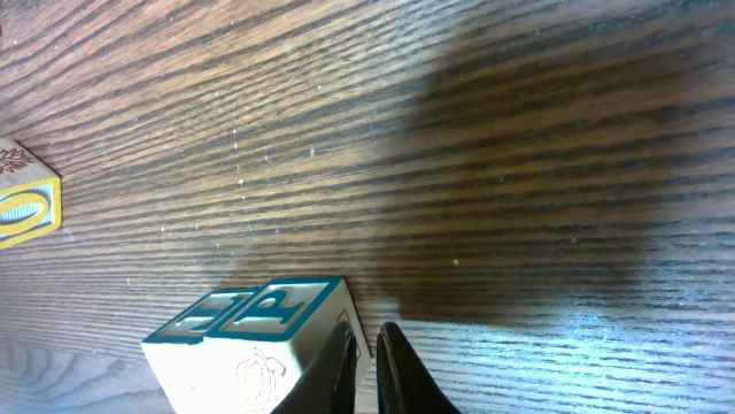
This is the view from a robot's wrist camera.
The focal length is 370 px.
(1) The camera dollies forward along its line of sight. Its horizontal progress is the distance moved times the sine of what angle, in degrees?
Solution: 32°
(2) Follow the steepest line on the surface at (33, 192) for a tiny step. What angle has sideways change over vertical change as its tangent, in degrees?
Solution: 2°
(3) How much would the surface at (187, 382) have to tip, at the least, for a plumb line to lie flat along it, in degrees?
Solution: 88°
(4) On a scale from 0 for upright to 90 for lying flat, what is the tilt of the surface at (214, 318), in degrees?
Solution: 1°
